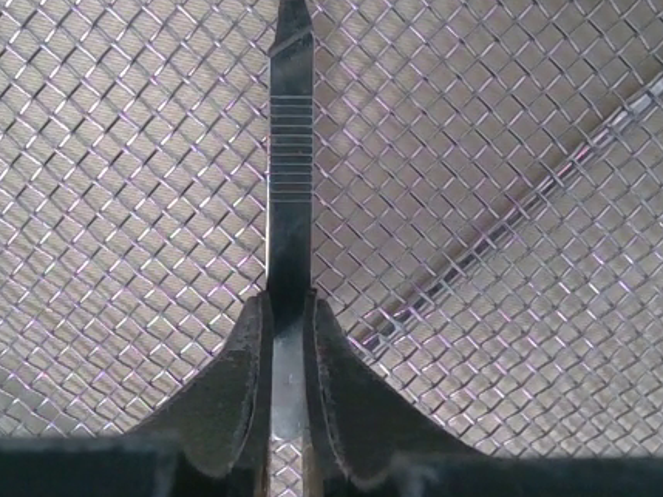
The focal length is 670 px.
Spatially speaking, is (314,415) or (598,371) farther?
(598,371)

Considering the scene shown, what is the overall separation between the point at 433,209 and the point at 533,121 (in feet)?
0.095

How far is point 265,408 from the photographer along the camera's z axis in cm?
8.7

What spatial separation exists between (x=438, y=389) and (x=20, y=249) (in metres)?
0.106

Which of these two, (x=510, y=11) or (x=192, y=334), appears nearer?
(x=510, y=11)

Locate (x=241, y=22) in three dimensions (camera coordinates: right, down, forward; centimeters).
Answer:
(-1.9, -4.7, 13.6)

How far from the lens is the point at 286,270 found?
0.485 ft

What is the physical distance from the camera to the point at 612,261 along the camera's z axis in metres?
0.161

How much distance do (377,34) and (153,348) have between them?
0.293 feet

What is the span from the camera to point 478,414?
174mm

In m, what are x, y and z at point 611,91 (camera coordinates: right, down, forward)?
(0.060, -0.034, 0.146)

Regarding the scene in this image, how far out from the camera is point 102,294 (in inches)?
6.08

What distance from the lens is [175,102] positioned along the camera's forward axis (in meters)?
0.140

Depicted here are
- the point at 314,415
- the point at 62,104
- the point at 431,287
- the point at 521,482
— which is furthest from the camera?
the point at 431,287

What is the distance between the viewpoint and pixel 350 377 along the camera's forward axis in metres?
0.098

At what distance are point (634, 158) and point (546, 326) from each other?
0.146 feet

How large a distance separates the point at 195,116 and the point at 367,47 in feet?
0.129

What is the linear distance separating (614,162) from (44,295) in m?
0.135

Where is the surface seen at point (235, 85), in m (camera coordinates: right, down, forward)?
(-0.021, -0.035, 0.140)

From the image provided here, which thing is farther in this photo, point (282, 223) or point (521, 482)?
point (282, 223)

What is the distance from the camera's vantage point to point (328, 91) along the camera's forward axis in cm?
14.2

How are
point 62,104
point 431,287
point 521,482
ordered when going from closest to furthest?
point 521,482 → point 62,104 → point 431,287

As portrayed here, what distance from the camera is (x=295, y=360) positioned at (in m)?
0.109
